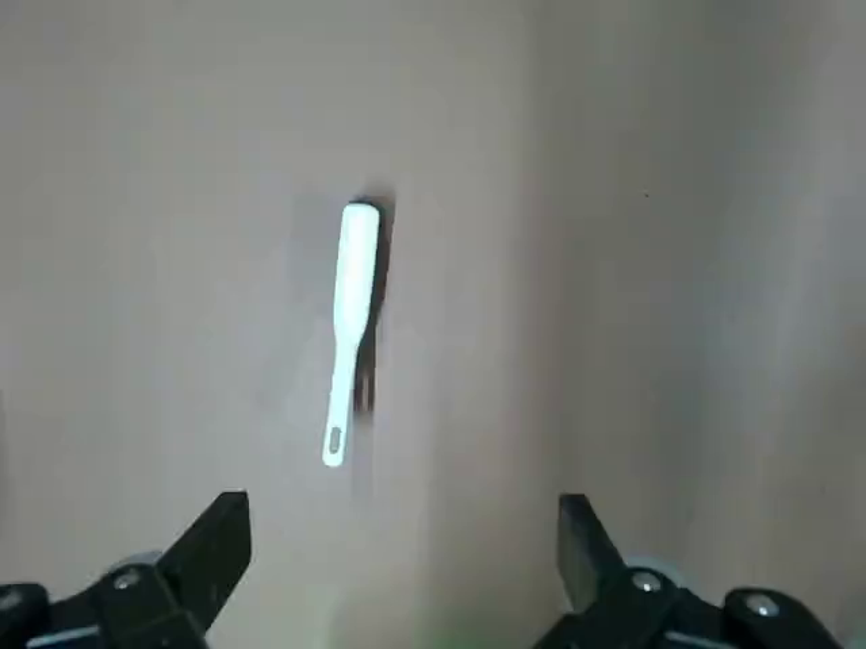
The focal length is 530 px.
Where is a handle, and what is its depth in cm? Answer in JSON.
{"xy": [334, 445], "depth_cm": 55.3}
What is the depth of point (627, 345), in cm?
61.3
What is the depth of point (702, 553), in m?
0.652
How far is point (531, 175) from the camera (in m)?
0.584
